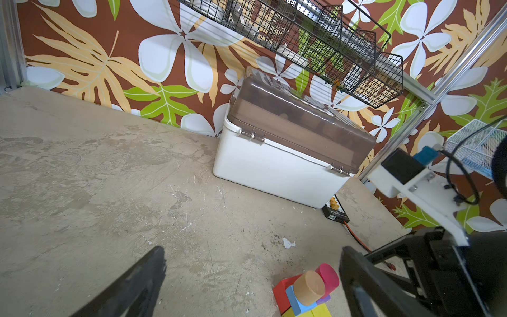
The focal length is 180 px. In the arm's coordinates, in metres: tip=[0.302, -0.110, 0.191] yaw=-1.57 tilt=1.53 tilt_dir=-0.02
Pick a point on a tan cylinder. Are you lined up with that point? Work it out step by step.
Tan cylinder: at (309, 285)
Where the gripper would land if lowered straight down: below the image
Offset right in the image ≈ 0.126 m
Offset up in the image ≈ 0.062 m
Image right, in the arm's axes = (cos(yaw), sin(yaw)) = (cos(-1.57), sin(-1.57)) = (0.001, -1.000)
Image up, in the arm's axes = (-sin(yaw), cos(yaw)) = (1.000, 0.001)
Move = offset right × image right + offset up × image up = 0.126 × (0.001, -1.000) + 0.062 × (1.000, 0.001) = (0.062, -0.126) m
Target = tip + move = (0.302, -0.110) + (0.062, -0.126) = (0.364, -0.236) m
Distance to move = √(0.062² + (-0.126)²) = 0.140 m
Lined up (within 0.02 m)? 0.140 ≥ 0.02, so no
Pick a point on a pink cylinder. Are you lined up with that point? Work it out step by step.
Pink cylinder: at (324, 271)
Where the gripper would land if lowered straight down: below the image
Offset right in the image ≈ 0.159 m
Offset up in the image ≈ 0.084 m
Image right, in the arm's axes = (cos(yaw), sin(yaw)) = (cos(-1.57), sin(-1.57)) = (0.001, -1.000)
Image up, in the arm's axes = (-sin(yaw), cos(yaw)) = (1.000, 0.001)
Move = offset right × image right + offset up × image up = 0.159 × (0.001, -1.000) + 0.084 × (1.000, 0.001) = (0.084, -0.159) m
Target = tip + move = (0.302, -0.110) + (0.084, -0.159) = (0.386, -0.269) m
Distance to move = √(0.084² + (-0.159)²) = 0.180 m
Lined up (within 0.02 m)? 0.180 ≥ 0.02, so no
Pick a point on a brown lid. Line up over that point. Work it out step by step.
Brown lid: at (298, 122)
Where the gripper would land if lowered straight down: below the image
Offset right in the image ≈ 0.099 m
Offset up in the image ≈ 0.281 m
Image right, in the arm's axes = (cos(yaw), sin(yaw)) = (cos(-1.57), sin(-1.57)) = (0.001, -1.000)
Image up, in the arm's axes = (-sin(yaw), cos(yaw)) = (1.000, 0.001)
Move = offset right × image right + offset up × image up = 0.099 × (0.001, -1.000) + 0.281 × (1.000, 0.001) = (0.281, -0.099) m
Target = tip + move = (0.302, -0.110) + (0.281, -0.099) = (0.583, -0.209) m
Distance to move = √(0.281² + (-0.099)²) = 0.298 m
Lined up before moving (within 0.02 m)? 0.298 ≥ 0.02, so no
